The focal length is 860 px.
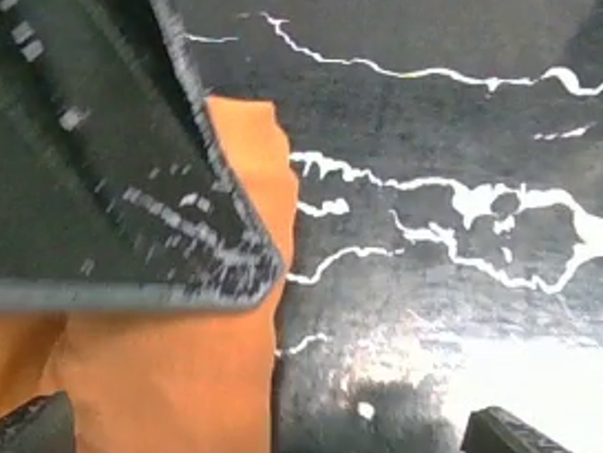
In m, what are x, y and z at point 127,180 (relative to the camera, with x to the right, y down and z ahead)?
(-0.027, -0.007, 0.133)

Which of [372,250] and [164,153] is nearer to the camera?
[164,153]

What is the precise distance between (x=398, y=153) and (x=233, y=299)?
0.07 metres

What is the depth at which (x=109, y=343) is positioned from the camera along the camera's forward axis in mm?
158

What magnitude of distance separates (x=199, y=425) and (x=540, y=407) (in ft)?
0.25

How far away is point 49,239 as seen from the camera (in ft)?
0.40

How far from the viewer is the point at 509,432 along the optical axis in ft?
0.43

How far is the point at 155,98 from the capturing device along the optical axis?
13.8cm

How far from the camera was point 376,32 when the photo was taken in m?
0.21

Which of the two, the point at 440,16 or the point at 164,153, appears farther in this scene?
the point at 440,16

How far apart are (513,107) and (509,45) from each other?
0.01m

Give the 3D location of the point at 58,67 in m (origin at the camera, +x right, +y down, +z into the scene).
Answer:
(-0.033, -0.021, 0.118)

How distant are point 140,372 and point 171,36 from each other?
63 millimetres

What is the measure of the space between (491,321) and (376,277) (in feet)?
0.09

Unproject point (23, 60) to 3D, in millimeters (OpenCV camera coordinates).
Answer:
(-37, -22, 115)

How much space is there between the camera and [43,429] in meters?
0.13

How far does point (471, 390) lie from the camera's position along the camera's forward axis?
0.628 feet

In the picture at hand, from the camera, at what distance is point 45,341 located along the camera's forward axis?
0.19 m

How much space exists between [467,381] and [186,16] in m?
0.11

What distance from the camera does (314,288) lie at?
0.656ft
